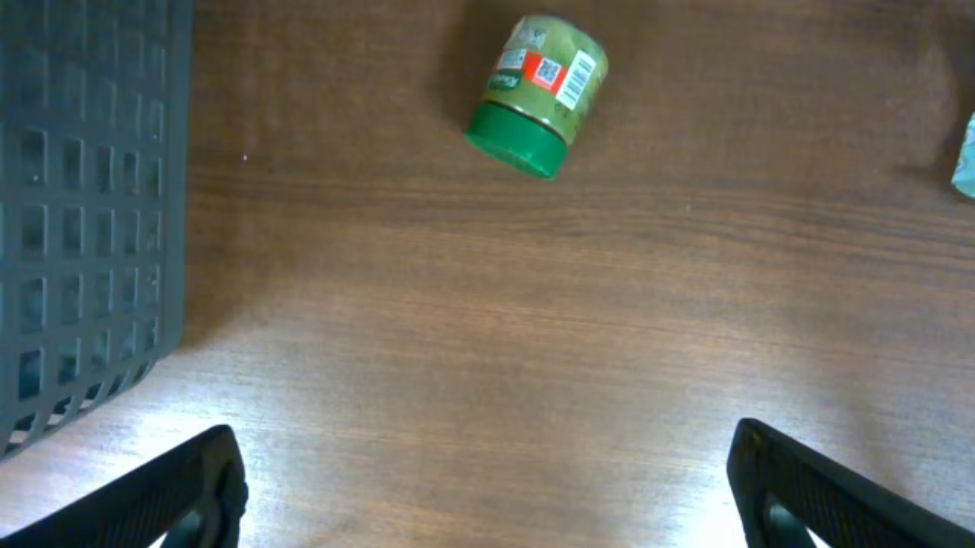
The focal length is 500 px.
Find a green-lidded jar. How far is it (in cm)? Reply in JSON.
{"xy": [537, 93], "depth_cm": 29.4}
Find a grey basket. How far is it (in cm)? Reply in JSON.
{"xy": [76, 229], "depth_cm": 26.6}
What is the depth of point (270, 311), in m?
0.39
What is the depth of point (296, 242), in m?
0.38
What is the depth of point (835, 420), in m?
0.36
